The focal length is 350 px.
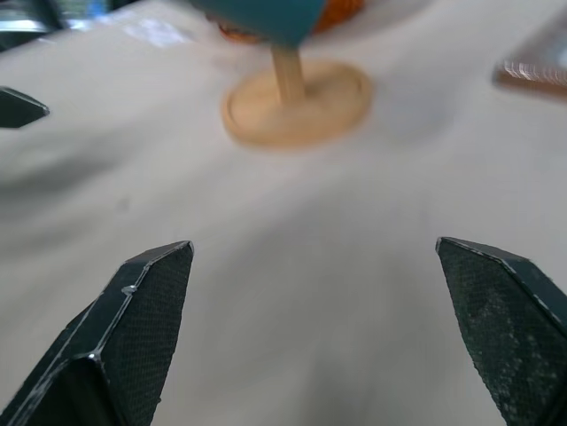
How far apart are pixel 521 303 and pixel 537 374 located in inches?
0.49

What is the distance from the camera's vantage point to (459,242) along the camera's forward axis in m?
0.091

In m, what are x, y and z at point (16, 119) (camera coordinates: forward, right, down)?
(0.238, -0.181, -0.064)

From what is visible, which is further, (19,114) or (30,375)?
(19,114)

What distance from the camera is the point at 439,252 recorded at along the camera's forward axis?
101 mm

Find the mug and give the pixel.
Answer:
[267,18]

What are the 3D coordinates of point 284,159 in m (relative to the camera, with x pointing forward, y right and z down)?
(0.249, 0.004, -0.038)

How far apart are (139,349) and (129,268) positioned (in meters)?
0.017

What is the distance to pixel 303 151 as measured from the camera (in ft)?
0.827

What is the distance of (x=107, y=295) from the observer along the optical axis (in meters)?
0.067

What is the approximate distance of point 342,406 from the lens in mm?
123

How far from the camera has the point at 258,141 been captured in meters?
0.256

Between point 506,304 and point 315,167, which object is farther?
point 315,167

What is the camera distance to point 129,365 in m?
0.063

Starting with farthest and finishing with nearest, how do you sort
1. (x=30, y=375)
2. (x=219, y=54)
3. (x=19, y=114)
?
(x=219, y=54) → (x=19, y=114) → (x=30, y=375)

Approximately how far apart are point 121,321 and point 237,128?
0.220 metres

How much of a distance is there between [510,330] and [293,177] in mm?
174

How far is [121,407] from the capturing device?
0.060 metres
